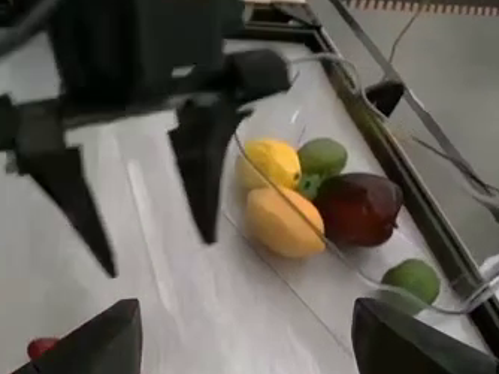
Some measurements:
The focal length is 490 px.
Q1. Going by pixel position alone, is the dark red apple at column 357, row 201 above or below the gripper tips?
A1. The dark red apple at column 357, row 201 appears above the gripper tips in the shot.

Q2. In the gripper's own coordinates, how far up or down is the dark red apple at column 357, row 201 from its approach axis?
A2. Move 6.5 centimetres down.

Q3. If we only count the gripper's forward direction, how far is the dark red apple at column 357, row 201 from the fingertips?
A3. Estimated 32.1 centimetres.

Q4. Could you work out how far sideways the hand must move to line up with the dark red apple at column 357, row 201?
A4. Around 12.8 centimetres right.

